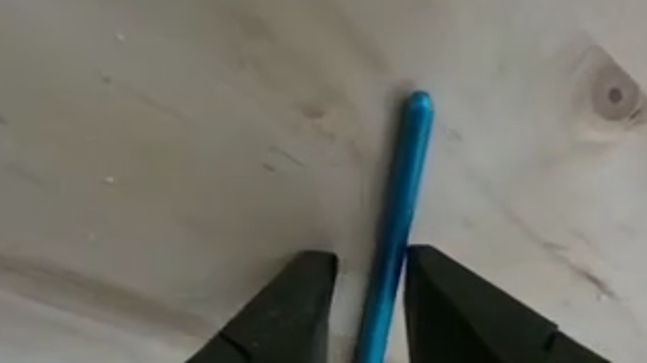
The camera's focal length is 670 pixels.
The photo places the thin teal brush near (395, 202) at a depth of four inches.
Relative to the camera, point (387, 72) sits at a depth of four inches.
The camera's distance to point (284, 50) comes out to four inches.
